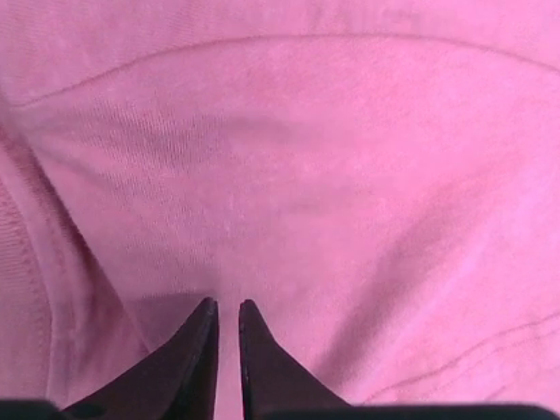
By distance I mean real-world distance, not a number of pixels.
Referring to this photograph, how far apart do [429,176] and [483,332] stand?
7.2 centimetres

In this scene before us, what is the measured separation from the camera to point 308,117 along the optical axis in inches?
6.05

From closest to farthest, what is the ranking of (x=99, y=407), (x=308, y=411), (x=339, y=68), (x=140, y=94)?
(x=308, y=411) → (x=99, y=407) → (x=140, y=94) → (x=339, y=68)

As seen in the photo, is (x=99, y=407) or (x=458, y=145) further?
(x=458, y=145)

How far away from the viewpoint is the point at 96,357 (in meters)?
0.150

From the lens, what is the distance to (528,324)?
21.9 centimetres

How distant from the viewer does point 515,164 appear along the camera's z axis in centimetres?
19.2

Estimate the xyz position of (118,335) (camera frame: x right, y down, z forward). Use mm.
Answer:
(-48, 37, 152)

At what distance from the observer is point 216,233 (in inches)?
5.94

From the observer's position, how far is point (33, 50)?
4.84 inches

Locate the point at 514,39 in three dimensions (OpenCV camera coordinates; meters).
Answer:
(0.076, -0.055, 0.180)

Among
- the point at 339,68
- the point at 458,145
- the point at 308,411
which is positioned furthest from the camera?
the point at 458,145

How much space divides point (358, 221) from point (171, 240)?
61mm

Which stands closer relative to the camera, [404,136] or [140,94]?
[140,94]

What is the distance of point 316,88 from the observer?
0.152 meters

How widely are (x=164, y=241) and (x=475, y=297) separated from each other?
0.121 m

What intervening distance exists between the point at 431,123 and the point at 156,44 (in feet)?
0.289

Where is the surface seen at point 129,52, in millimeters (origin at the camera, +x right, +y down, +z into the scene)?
(-37, -39, 132)

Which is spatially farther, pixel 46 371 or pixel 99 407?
pixel 46 371

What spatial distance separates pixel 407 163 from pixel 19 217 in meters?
0.115

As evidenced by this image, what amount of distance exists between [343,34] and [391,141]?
0.116ft

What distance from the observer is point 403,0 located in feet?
0.524

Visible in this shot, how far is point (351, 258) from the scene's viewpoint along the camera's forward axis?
6.81 inches
